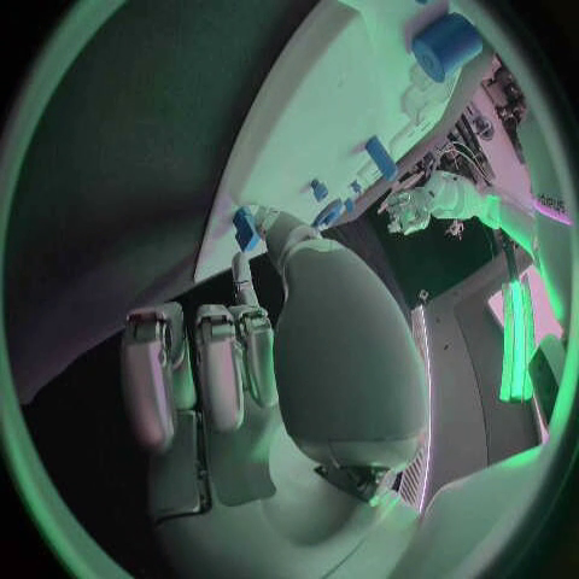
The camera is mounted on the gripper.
Prompt: From the camera, how far is the spot at (348,199) in centimetres?
Response: 31.7 cm

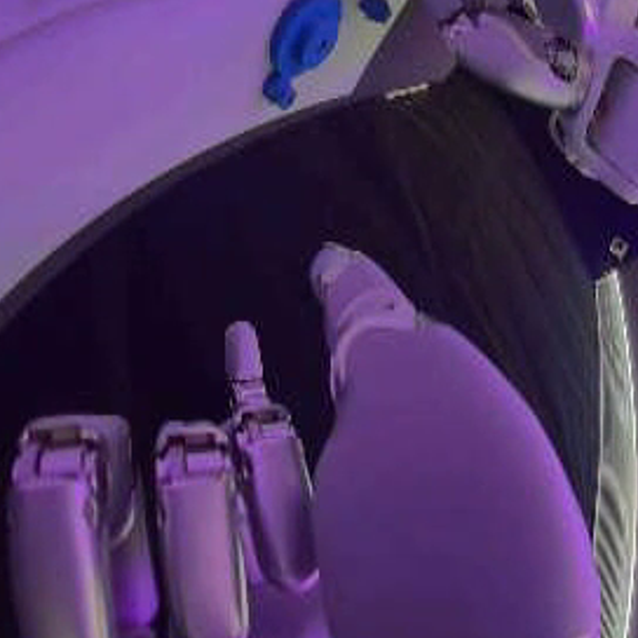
Prompt: From the camera, how far is the spot at (97,94) in centimetres?
Response: 11.7 cm

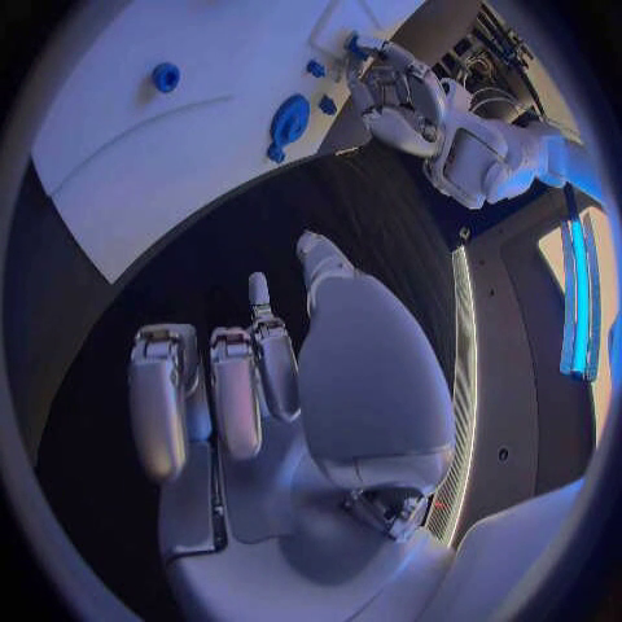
Prompt: From the camera, how far is the spot at (239,162) in centimetres?
Response: 17.6 cm

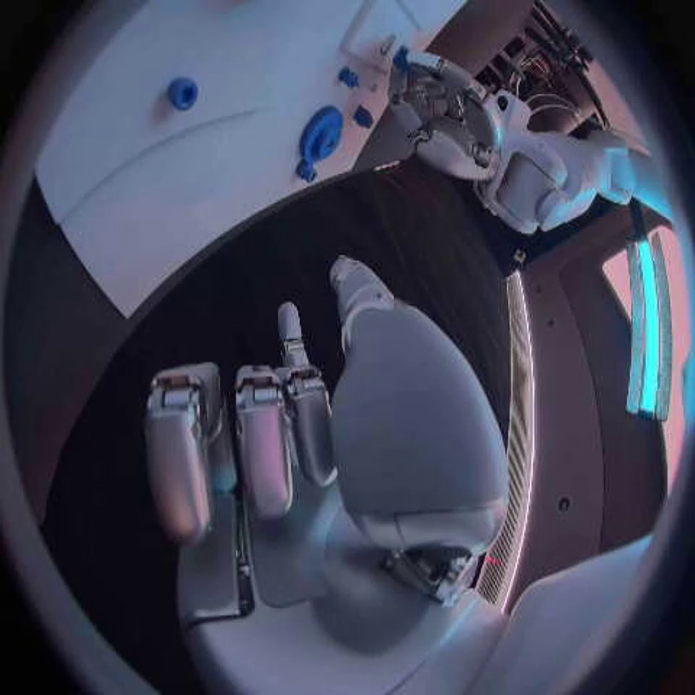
Prompt: From the camera, how far is the spot at (257,196) in centimetres?
Response: 18.3 cm

